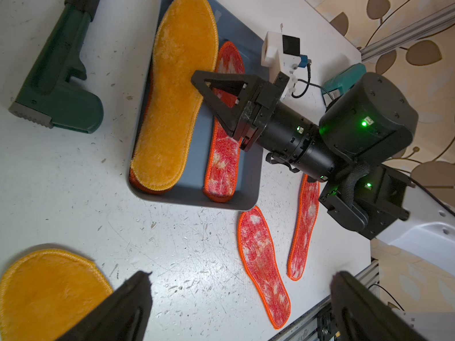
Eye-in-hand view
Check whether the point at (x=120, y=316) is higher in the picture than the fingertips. no
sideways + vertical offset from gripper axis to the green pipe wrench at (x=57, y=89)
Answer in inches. left: 6.9, up: 2.8
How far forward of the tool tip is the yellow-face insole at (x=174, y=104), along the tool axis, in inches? 7.3
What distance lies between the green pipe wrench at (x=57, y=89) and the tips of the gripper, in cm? 23.1
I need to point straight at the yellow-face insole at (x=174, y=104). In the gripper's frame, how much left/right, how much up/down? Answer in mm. left: 84, up: 50
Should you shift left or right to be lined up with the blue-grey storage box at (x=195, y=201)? left
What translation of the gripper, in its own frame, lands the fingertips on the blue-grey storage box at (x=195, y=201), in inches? left: 2.6, down: 2.8, forward: 6.5
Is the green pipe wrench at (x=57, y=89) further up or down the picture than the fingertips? up
